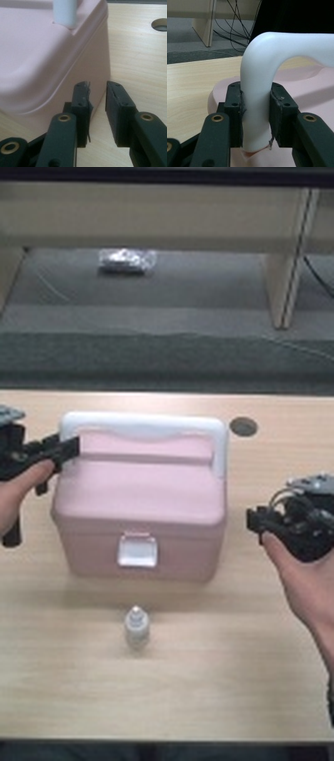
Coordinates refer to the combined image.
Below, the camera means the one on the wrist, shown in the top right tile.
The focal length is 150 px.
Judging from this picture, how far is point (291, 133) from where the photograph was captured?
0.08m

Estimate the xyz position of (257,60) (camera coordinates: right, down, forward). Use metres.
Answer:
(0.004, -0.013, 0.085)

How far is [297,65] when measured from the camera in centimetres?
54.8

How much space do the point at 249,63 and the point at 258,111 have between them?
31 millimetres

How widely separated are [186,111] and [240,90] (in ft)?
0.74

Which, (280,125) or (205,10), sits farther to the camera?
(205,10)

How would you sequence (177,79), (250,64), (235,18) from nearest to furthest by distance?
(250,64) → (177,79) → (235,18)

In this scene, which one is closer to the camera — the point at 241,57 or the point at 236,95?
the point at 236,95

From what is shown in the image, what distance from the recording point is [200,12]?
1.38 metres

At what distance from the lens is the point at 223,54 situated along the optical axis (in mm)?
1622

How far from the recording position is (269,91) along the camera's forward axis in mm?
95

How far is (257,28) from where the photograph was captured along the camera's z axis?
56.86 inches

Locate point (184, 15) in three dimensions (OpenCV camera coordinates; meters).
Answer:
(-0.594, -0.613, 1.326)

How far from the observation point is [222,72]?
15.74 inches

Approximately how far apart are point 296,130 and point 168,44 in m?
1.70

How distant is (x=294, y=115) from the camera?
7.7 cm

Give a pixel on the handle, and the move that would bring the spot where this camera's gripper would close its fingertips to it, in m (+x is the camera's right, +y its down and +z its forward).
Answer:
(258, 104), offset (0.002, 0.006, -0.019)

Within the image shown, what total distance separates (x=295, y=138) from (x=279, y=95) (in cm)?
2.5
